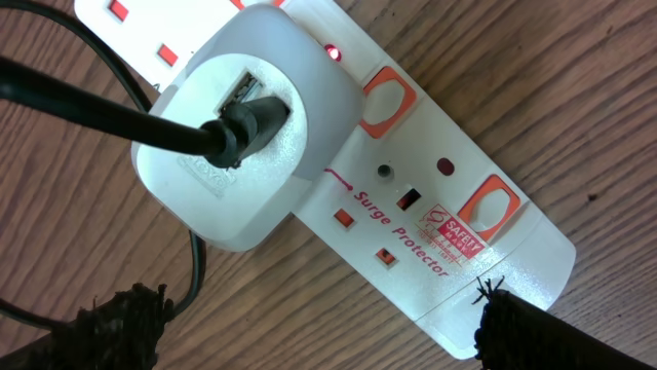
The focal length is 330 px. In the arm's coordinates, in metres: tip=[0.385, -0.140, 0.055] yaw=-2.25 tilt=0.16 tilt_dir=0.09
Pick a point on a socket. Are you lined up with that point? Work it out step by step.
Socket: pixel (431, 206)
Going straight down, the gripper lands at: (336, 243)
Error right in the image: about 0.034 m
Error up in the image: about 0.018 m
Image right, in the arm's axes = (cos(yaw), sin(yaw)) = (cos(-2.25), sin(-2.25)) = (-0.628, -0.778)
Image up, in the arm's axes = (-sin(yaw), cos(yaw)) = (0.778, -0.628)
Move = error right * image right + error up * image up = 0.034 * (-0.628, -0.778) + 0.018 * (0.778, -0.628) = (-0.007, -0.038) m
Target = tip + move = (0.385, -0.140) + (-0.007, -0.038) = (0.378, -0.178) m
Length of the move = sqrt((-0.007)^2 + (-0.038)^2) = 0.039 m
Lined up (within 0.02 m)? 0.039 >= 0.02, so no
